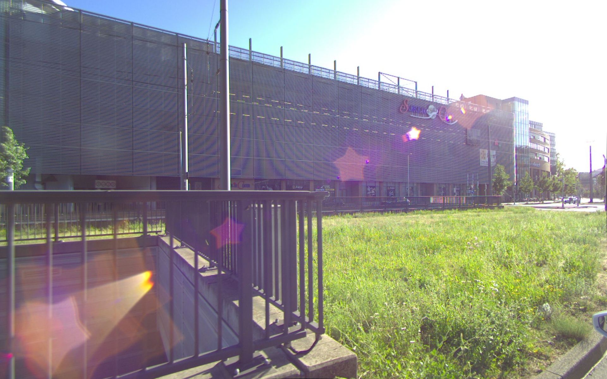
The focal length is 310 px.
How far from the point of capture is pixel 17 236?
419 inches

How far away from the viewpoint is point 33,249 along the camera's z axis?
24.0 ft

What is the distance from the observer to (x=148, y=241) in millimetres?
8536

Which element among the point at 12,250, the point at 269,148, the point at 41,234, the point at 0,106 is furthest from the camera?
the point at 269,148

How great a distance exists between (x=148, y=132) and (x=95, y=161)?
687 centimetres

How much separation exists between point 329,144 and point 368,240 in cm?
4688

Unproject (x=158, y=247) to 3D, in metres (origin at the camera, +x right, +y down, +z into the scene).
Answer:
(-3.96, 1.43, 8.36)

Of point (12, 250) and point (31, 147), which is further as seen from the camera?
point (31, 147)

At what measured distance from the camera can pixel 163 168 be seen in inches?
1618

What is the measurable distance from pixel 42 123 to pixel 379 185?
51.7 metres

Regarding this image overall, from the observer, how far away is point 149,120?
4031 cm

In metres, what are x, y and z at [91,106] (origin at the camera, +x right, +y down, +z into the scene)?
(-26.38, -10.13, 38.25)

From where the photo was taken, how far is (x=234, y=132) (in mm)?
46544

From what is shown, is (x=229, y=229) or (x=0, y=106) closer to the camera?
(x=229, y=229)

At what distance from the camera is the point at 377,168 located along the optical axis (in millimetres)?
60382

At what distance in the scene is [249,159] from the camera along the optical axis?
4721 cm

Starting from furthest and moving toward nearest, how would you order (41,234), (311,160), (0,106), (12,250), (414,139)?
1. (414,139)
2. (311,160)
3. (0,106)
4. (41,234)
5. (12,250)

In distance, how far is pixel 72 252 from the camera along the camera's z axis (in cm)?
768

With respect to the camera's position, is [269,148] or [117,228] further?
[269,148]

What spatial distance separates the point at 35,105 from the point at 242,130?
78.2 feet

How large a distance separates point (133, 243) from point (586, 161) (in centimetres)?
8318

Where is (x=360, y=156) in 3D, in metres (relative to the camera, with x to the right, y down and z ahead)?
(10.32, -6.46, 58.79)

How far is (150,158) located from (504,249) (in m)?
41.9
